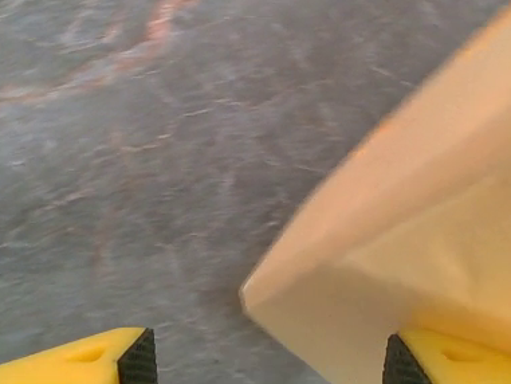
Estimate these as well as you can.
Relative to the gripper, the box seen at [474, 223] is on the right.
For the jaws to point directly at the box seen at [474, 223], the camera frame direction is up.
